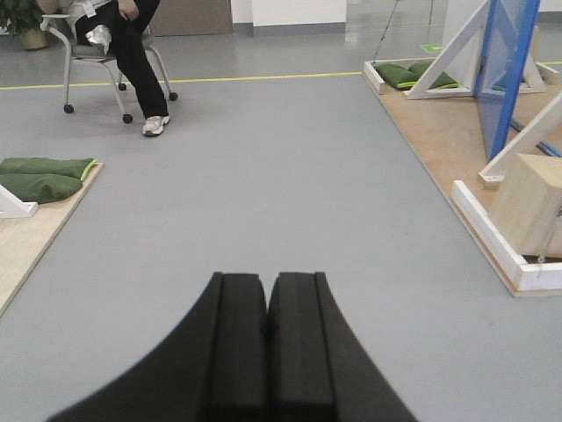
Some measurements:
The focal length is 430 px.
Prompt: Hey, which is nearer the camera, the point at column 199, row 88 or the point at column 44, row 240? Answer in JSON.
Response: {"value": "point at column 44, row 240"}

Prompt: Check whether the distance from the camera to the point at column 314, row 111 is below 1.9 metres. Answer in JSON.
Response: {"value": false}

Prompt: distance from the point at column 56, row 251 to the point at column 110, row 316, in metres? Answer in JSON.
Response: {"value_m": 0.46}

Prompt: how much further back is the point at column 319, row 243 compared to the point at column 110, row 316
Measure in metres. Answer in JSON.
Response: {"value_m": 0.25}

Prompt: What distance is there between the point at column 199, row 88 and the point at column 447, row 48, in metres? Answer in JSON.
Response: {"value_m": 1.72}

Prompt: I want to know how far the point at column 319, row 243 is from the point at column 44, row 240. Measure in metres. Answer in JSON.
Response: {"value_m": 1.04}

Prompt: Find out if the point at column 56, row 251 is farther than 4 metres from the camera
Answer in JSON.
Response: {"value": false}

